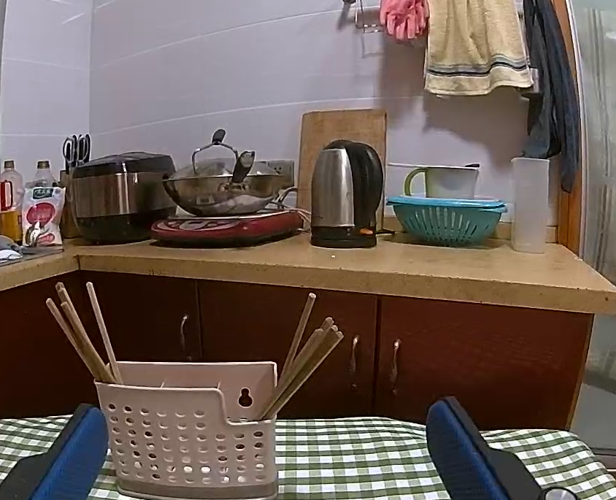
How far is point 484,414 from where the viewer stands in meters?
0.695

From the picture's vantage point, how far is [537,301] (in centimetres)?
62.5

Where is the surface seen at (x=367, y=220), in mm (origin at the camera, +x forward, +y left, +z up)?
(932, -124, 63)

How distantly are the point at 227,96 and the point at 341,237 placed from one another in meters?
0.739

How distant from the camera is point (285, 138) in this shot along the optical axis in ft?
4.438

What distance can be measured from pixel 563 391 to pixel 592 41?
1.230 m

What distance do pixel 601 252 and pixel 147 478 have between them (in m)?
1.465

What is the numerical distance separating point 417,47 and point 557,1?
45.2 centimetres

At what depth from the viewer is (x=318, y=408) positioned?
0.806m

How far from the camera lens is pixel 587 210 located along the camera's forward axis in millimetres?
1279

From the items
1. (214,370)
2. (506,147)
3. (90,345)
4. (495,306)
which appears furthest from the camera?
(506,147)

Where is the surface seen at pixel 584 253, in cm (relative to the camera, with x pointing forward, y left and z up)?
(118.9, -85.1, 0.7)

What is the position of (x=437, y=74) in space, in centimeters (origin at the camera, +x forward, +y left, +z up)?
(110.4, -35.2, 47.3)

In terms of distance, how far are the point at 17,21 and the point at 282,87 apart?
104.3cm

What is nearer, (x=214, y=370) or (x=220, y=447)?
(x=220, y=447)

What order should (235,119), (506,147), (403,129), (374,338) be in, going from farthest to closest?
1. (235,119)
2. (403,129)
3. (506,147)
4. (374,338)

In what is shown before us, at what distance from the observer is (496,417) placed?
0.688 meters

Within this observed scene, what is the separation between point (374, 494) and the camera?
0.437 metres

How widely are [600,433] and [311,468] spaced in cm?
140.1

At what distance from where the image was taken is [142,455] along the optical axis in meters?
0.407

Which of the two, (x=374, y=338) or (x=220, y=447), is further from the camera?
(x=374, y=338)

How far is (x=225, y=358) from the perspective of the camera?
86.7 cm

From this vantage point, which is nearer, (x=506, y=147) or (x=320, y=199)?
(x=320, y=199)
